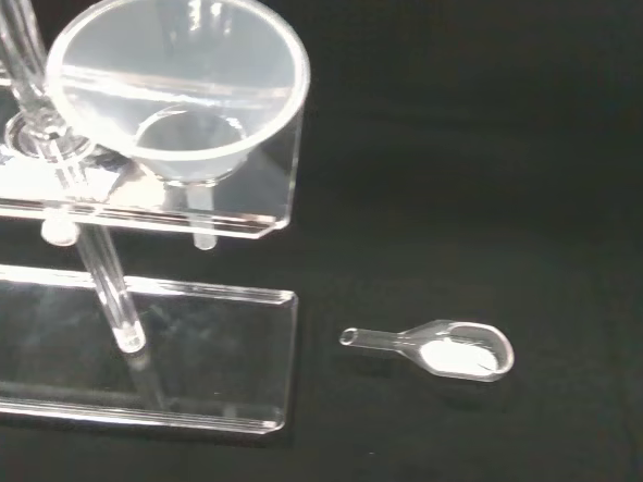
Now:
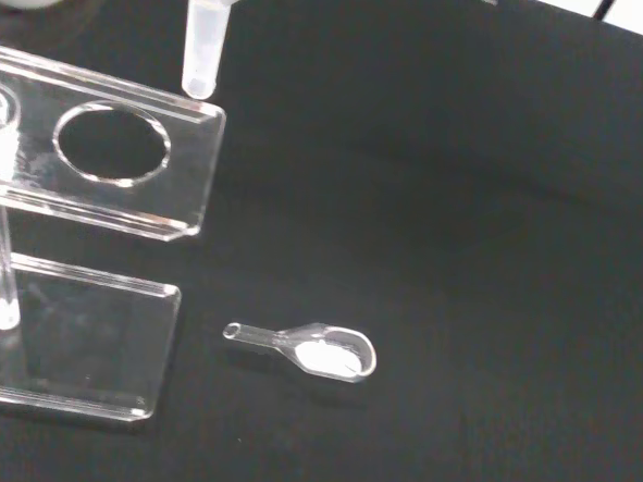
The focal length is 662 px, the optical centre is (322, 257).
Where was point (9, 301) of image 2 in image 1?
[131, 324]
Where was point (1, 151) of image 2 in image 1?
[90, 171]
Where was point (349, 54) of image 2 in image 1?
[447, 26]
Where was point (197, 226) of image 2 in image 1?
[285, 218]
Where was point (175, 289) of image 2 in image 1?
[291, 295]
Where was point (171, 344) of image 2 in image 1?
[294, 351]
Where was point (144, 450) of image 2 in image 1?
[278, 463]
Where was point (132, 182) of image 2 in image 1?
[215, 181]
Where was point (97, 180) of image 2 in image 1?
[181, 185]
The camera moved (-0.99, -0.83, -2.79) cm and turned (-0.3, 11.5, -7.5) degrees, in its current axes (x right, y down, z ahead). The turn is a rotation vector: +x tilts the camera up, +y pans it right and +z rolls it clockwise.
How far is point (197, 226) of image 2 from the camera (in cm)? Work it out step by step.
Same point in image 1: (285, 218)
Lens distortion: small
Corrected for the turn = (285, 218) rotated by (0.3, -11.5, 7.5) degrees = (155, 200)
Parallax in x = 155 − 197 = -42 px
Pixels from centre = 155 − 322 = -167 px
Depth = (focal length × move right − pixels from centre × move ahead) ÷ parallax = (662 × (-0.99) − (-167) × (-2.79)) ÷ (-42) = (-655.38 − 465.93) ÷ (-42) = -1121.31 ÷ (-42) = 26.7 cm
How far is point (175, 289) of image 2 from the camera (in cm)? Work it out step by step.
Same point in image 1: (291, 295)
Lens distortion: small
Corrected for the turn = (291, 295) rotated by (0.3, -11.5, 7.5) degrees = (150, 279)
Parallax in x = 150 − 175 = -25 px
Pixels from centre = 150 − 322 = -172 px
Depth = (focal length × move right − pixels from centre × move ahead) ÷ parallax = (662 × (-0.99) − (-172) × (-2.79)) ÷ (-25) = (-655.38 − 479.88) ÷ (-25) = -1135.26 ÷ (-25) = 45.4 cm
